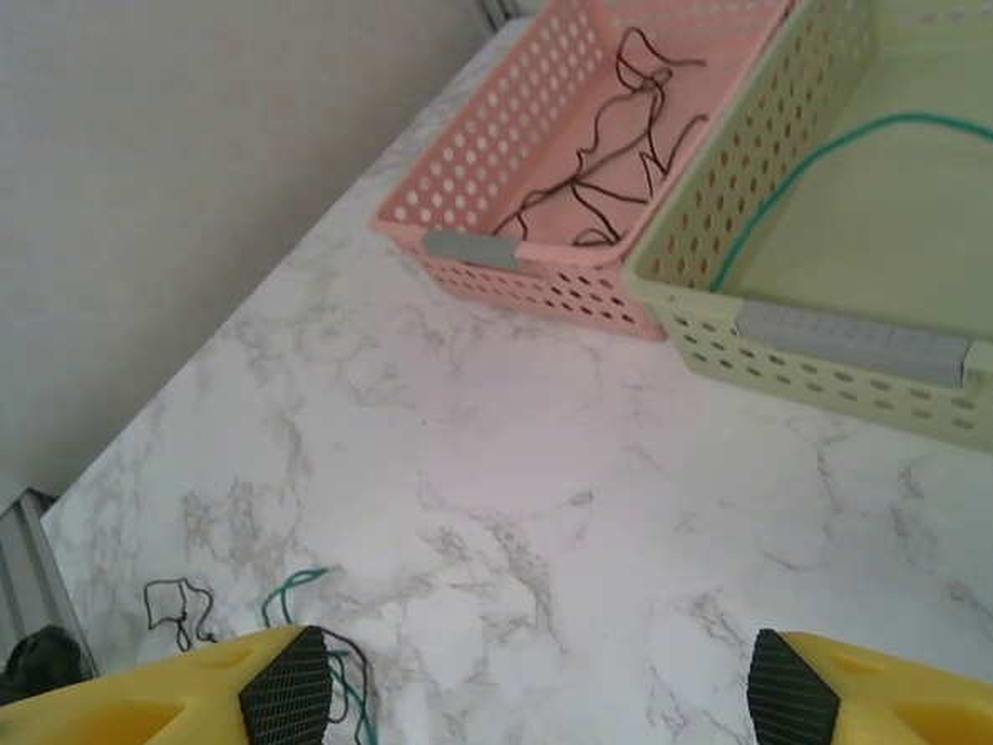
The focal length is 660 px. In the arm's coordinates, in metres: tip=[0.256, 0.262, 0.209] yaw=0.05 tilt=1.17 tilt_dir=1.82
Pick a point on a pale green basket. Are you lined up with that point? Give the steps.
Pale green basket: at (921, 235)
Going straight down, the gripper lands: below the picture
Gap right in the picture ≈ 0.127 m
Gap up in the picture ≈ 0.250 m
Picture right, in the arm's axes = (cos(yaw), sin(yaw)) = (cos(0.05), sin(0.05)) = (0.999, 0.050)
Picture up, in the arm's axes = (-sin(yaw), cos(yaw)) = (-0.050, 0.999)
Move = gap right × picture right + gap up × picture up = 0.127 × (0.999, 0.050) + 0.250 × (-0.050, 0.999) = (0.114, 0.256) m
Target = tip + move = (0.256, 0.262) + (0.114, 0.256) = (0.370, 0.518) m
Distance to move = √(0.114² + 0.256²) = 0.280 m
Lined up (within 0.02 m)? 0.280 ≥ 0.02, so no
